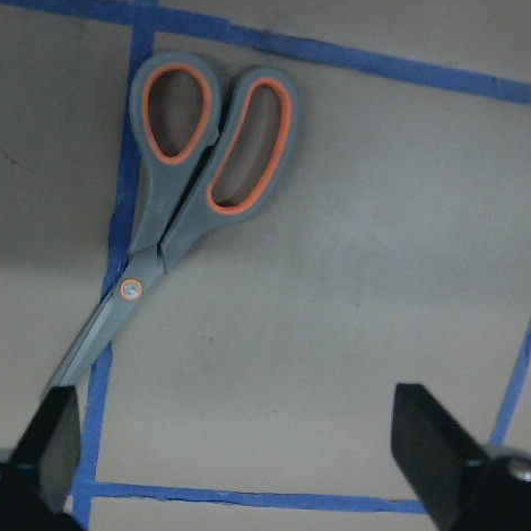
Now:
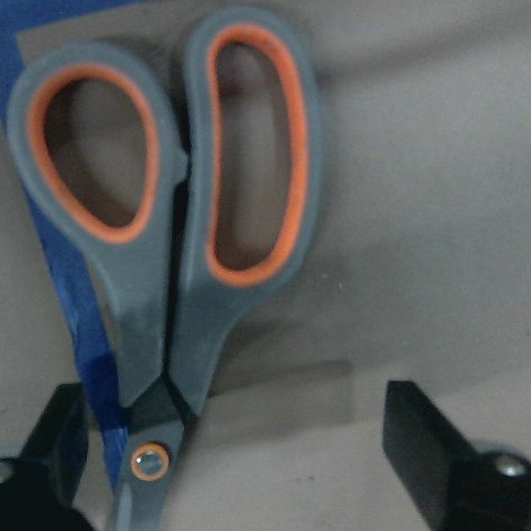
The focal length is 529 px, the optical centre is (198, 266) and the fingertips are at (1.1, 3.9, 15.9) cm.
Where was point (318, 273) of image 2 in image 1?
[259, 225]
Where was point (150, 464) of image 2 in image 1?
[131, 291]
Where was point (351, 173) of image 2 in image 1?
[298, 179]
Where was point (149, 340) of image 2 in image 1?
[159, 222]
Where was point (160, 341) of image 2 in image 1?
[164, 225]
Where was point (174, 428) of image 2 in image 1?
[151, 275]
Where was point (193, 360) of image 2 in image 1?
[177, 241]
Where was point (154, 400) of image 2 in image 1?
[147, 254]
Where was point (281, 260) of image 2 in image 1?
[243, 209]
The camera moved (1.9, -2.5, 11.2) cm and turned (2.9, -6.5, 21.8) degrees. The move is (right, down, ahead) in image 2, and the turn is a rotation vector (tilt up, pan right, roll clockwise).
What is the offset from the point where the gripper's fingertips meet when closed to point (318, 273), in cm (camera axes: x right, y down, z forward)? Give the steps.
Same point in image 1: (259, 225)
Lens distortion: small
Corrected for the turn = (259, 225) rotated by (-2.9, 6.5, -21.8) degrees = (304, 219)
Parallax in y = 219 - 273 = -54 px
Pixels from centre = 219 - 266 = -47 px
Depth = (focal length · move down - pixels from centre · move ahead) / parallax = (529 · (-2.5) - (-47) · 11.2) / (-54) = (-1322.5 - (-526.4)) / (-54) = -796.1 / (-54) = 14.7 cm
Right of the camera = (x - centre x) · depth / focal length = (318 - 198) · 14.7 / 529 = 3.3 cm
Down from the camera = (y - centre y) · depth / focal length = (273 - 266) · 14.7 / 529 = 0.2 cm
Offset = (right, down, depth) - fingertips = (3.3, 0.2, 14.7) - (1.1, 3.9, 15.9) = (2.2, -3.7, -1.2) cm
Would closing now pinch that exact spot? no
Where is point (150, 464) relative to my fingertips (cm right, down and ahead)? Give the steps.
Same point in image 1: (131, 291)
Lens distortion: small
Corrected for the turn = (131, 291) rotated by (-2.9, 6.5, -21.8) degrees = (209, 329)
Parallax in y = 329 - 464 = -135 px
Pixels from centre = 329 - 266 = 63 px
Depth = (focal length · move down - pixels from centre · move ahead) / parallax = (529 · (-2.5) - 63 · 11.2) / (-135) = (-1322.5 - 705.6) / (-135) = -2028.1 / (-135) = 15.0 cm
Right of the camera = (x - centre x) · depth / focal length = (150 - 198) · 15.0 / 529 = -1.4 cm
Down from the camera = (y - centre y) · depth / focal length = (464 - 266) · 15.0 / 529 = 5.6 cm
Offset = (right, down, depth) - fingertips = (-1.4, 5.6, 15.0) - (1.1, 3.9, 15.9) = (-2.5, 1.7, -0.9) cm
Would closing now pinch that exact spot? maybe
